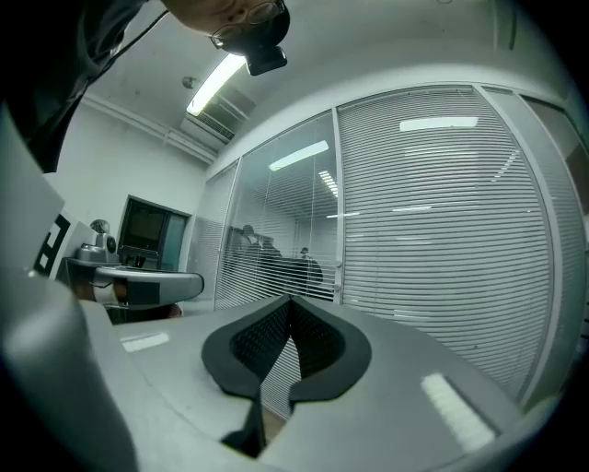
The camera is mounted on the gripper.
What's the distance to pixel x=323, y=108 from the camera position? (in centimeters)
86.0 cm.
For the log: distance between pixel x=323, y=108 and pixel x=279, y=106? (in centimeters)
78.4 cm.
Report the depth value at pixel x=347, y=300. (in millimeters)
536 mm.
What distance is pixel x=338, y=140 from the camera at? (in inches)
27.9 in.
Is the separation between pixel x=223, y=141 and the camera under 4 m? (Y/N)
Y.
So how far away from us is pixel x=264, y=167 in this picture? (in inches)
42.8 in.
